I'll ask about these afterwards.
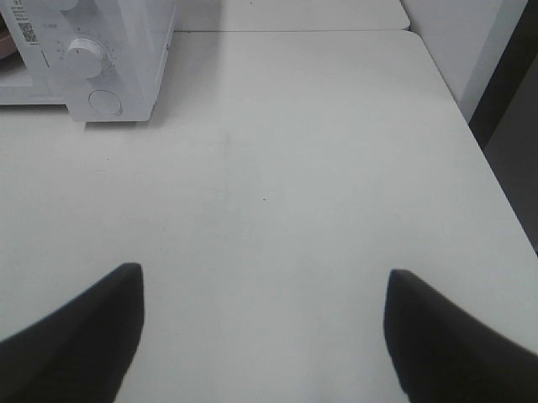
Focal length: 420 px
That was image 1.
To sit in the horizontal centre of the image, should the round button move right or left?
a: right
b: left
a
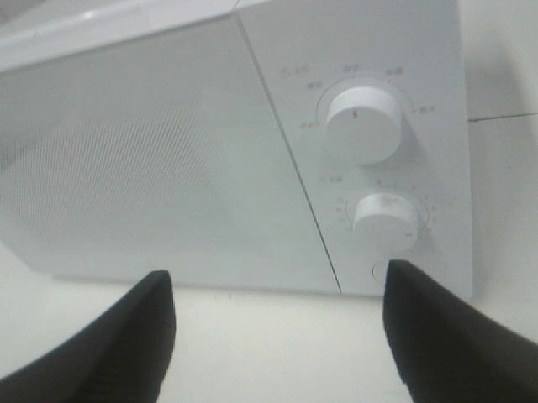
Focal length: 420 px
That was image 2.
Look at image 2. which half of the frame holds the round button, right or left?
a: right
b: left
a
